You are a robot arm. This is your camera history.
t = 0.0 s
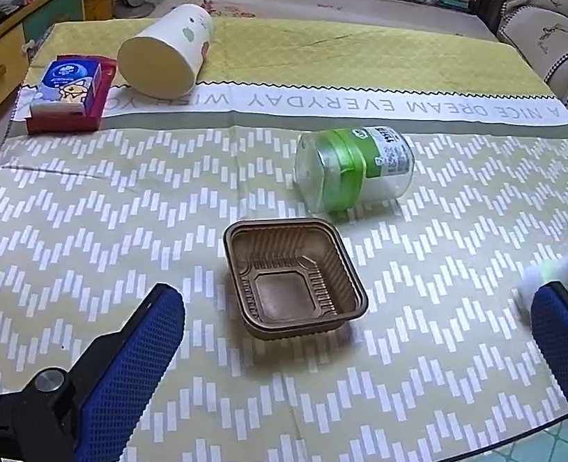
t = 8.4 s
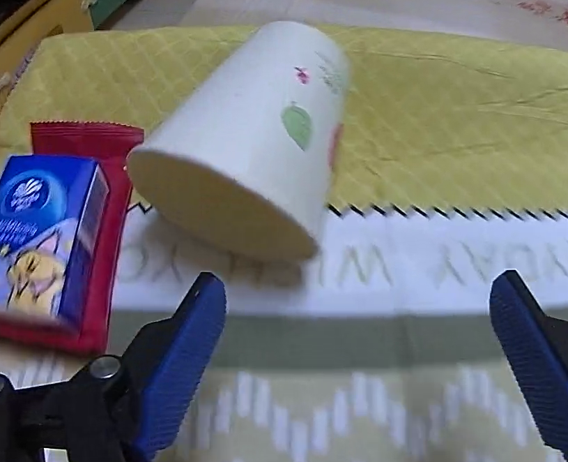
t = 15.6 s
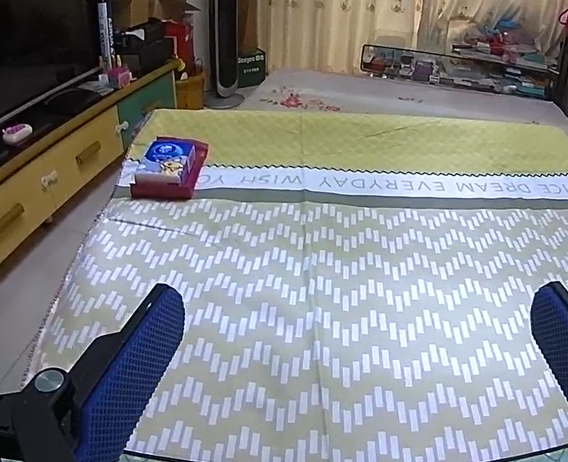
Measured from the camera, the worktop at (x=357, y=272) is 333mm away.
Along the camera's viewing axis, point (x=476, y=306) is 295mm out.
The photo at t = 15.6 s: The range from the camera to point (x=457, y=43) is 2487mm.
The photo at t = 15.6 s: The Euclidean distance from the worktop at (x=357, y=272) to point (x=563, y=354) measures 251mm.
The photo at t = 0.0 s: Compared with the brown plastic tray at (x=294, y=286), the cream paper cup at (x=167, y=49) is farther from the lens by 82mm.
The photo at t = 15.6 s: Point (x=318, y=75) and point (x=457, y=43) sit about 973mm from each other.
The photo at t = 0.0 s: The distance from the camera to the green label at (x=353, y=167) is 266mm.
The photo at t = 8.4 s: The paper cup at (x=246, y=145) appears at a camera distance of 112mm.
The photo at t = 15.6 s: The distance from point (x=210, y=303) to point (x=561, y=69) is 2678mm.
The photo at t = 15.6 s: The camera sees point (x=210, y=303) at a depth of 307mm.
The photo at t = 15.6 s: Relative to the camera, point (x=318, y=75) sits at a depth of 2559mm.
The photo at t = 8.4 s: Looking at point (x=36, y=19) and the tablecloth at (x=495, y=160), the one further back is point (x=36, y=19).
